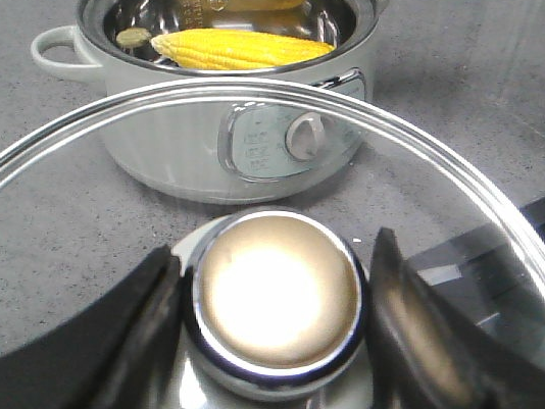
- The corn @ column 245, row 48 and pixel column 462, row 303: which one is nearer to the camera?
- pixel column 462, row 303
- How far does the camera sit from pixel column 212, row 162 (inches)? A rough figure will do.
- approximately 14 inches
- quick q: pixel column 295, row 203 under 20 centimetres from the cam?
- no
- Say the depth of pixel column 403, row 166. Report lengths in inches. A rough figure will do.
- approximately 18 inches
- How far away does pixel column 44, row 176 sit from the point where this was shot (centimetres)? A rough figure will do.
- approximately 45 centimetres
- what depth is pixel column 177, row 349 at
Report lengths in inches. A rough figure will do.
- approximately 5 inches
